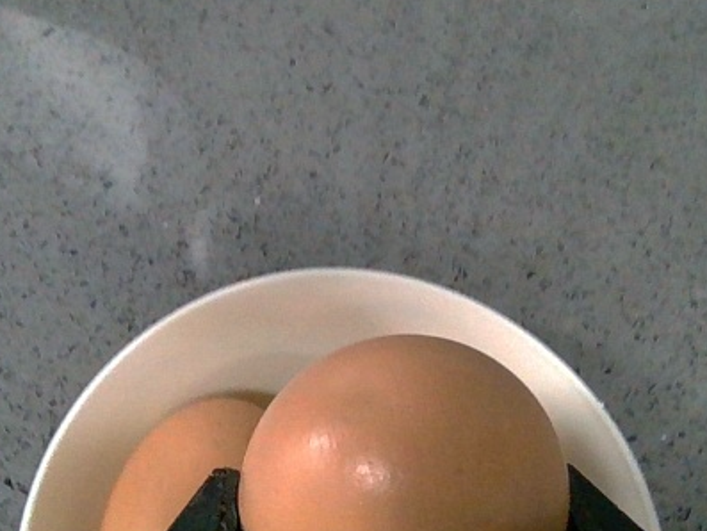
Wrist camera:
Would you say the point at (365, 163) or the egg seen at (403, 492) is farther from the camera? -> The point at (365, 163)
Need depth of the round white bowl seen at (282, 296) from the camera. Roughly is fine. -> 156 mm
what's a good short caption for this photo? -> brown eggs and a white bowl
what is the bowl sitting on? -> the bowl is on a speckled grey surface.
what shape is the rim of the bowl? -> the rim is round, though only part of it is in view.
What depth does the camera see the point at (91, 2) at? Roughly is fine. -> 286 mm
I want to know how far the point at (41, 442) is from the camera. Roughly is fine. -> 180 mm
